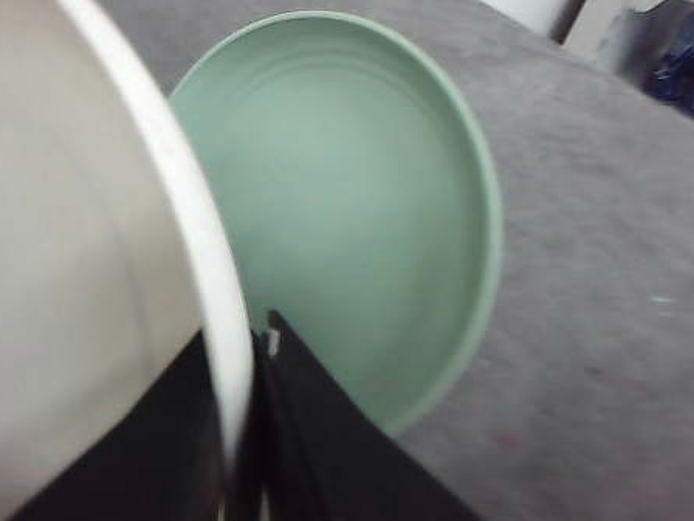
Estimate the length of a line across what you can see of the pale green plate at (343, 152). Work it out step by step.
Physical size ≈ 18.2 cm
Opposite edges: (288, 14), (433, 405)
Size in pixels = √((433 - 288)² + (405 - 14)²) = 417 px
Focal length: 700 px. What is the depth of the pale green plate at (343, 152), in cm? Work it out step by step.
Depth = focal length × physical size / size in pixels = 700 × 18.2 / 417 = 30.6 cm
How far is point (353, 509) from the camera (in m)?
0.071
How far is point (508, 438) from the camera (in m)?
0.385
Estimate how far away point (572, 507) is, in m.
0.360
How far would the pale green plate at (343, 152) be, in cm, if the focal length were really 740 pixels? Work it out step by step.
Depth = focal length × physical size / size in pixels = 740 × 18.2 / 417 = 32.3 cm
